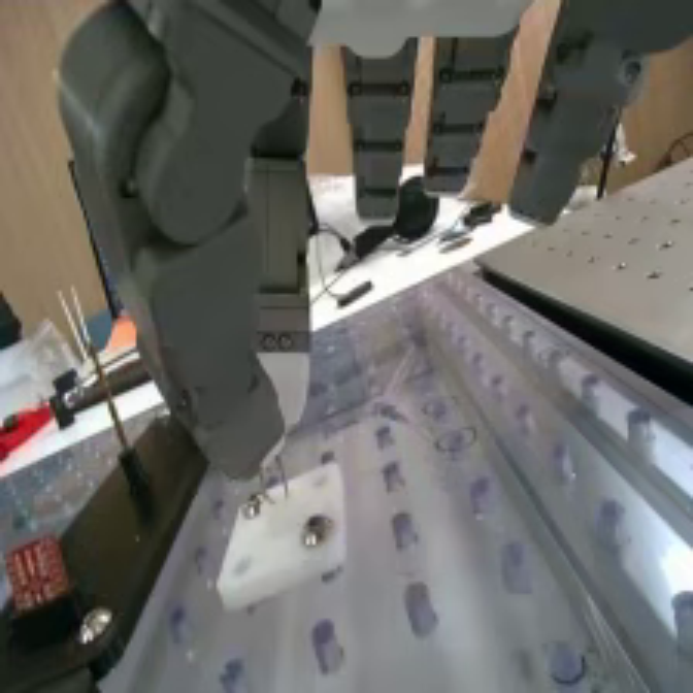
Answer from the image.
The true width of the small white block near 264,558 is 4 cm.
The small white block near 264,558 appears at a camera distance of 13 cm.
